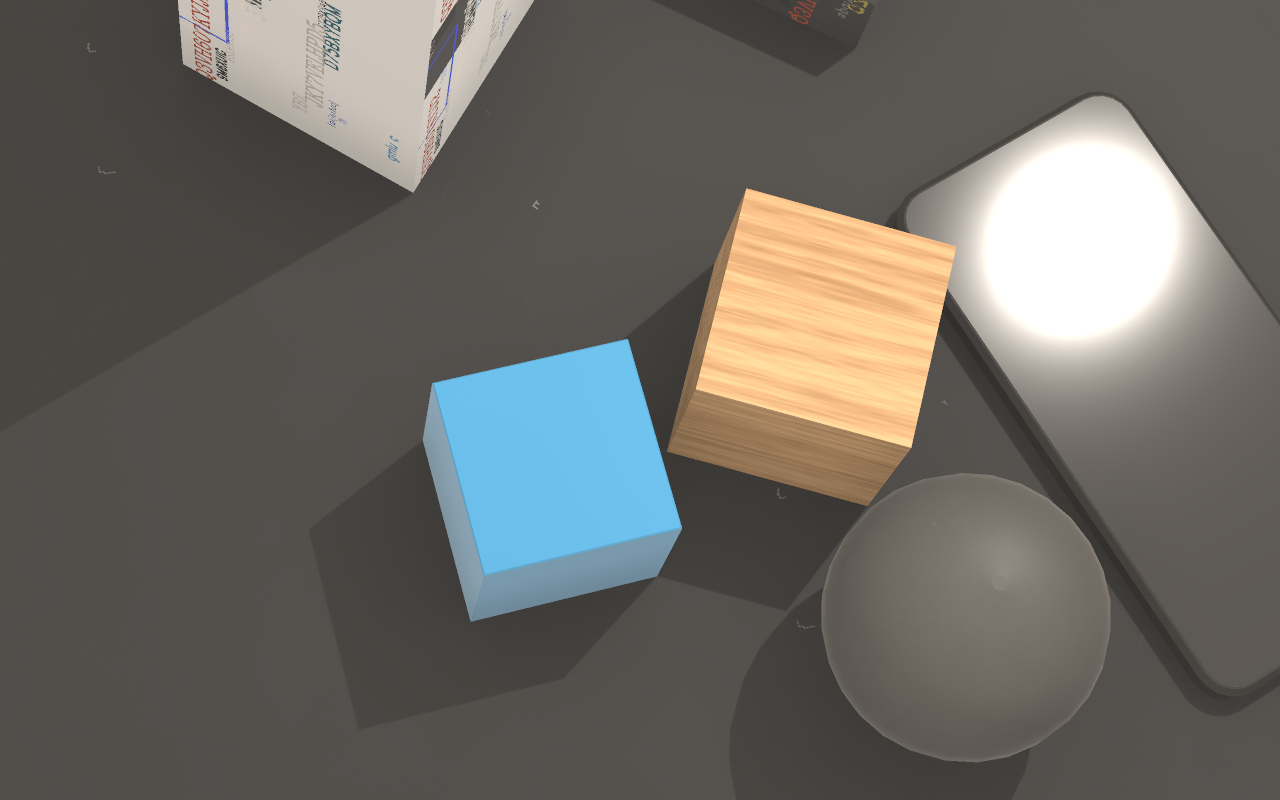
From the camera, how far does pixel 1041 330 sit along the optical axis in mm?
709

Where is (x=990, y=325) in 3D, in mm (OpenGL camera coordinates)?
(87, 19, -708)

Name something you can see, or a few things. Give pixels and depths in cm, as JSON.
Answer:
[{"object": "block", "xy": [549, 479], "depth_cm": 64.2}, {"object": "cube", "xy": [812, 348], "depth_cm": 65.4}]

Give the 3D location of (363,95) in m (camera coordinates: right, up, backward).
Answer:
(-0.065, 0.072, -0.669)

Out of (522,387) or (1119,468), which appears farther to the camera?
(1119,468)

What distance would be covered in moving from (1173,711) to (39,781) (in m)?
0.271

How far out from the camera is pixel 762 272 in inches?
25.92

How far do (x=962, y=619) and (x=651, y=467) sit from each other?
7.9 cm

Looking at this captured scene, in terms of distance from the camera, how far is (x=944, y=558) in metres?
0.630

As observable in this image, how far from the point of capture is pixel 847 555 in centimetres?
64.8

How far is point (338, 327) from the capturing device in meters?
0.696

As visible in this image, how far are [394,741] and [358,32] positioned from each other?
0.543ft

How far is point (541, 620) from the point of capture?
68.0cm

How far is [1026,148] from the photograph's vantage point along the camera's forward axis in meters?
0.723

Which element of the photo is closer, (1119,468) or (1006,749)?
(1006,749)

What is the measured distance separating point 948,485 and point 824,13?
0.470ft

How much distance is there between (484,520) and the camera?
638 mm

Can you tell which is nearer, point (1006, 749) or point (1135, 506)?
point (1006, 749)
